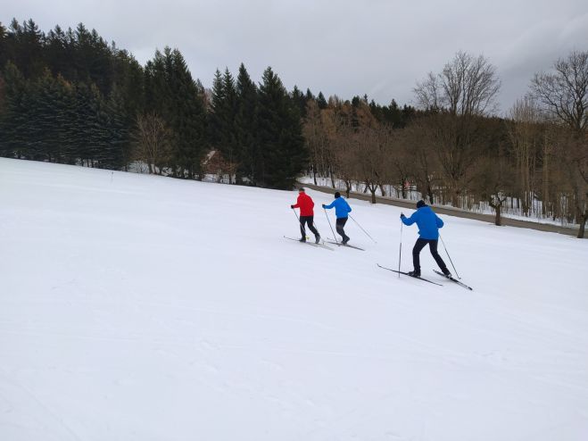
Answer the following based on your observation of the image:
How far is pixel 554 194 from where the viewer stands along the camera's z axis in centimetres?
3167

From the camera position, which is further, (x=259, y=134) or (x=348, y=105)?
(x=348, y=105)

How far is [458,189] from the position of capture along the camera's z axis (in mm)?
33562

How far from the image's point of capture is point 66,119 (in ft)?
126

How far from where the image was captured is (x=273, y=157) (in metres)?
37.9

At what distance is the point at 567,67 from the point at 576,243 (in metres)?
21.5

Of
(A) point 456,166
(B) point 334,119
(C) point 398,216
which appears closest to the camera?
(C) point 398,216

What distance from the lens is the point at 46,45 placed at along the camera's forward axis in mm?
65312

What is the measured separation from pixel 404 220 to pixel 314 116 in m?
47.8

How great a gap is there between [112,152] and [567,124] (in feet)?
162

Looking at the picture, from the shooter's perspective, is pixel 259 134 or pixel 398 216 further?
pixel 259 134

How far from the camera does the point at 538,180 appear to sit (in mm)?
34312

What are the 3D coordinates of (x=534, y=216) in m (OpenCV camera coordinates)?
(25.41, -0.43, 33.72)

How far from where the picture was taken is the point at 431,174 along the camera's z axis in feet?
131

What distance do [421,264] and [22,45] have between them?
84.8 m

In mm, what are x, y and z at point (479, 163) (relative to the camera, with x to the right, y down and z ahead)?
(17939, -5477, 30781)

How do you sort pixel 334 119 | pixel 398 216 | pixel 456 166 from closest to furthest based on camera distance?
pixel 398 216 → pixel 456 166 → pixel 334 119

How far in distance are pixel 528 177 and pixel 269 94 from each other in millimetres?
30596

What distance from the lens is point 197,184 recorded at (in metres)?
31.2

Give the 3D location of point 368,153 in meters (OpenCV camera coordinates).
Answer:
(7.37, -6.70, 31.67)

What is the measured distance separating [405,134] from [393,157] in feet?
24.8

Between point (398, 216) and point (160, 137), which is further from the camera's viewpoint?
point (160, 137)

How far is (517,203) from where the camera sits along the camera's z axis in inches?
1522
